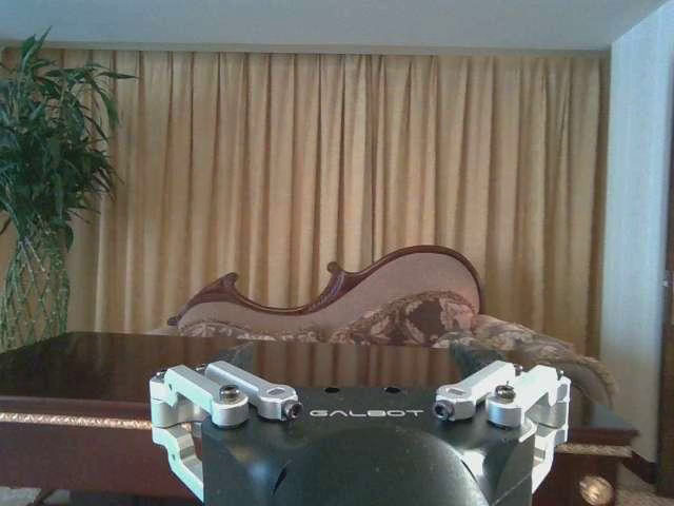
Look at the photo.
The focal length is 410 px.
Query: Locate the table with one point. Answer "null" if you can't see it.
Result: (96, 363)
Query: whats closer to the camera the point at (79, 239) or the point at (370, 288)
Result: the point at (370, 288)
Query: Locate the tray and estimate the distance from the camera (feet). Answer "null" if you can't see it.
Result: null
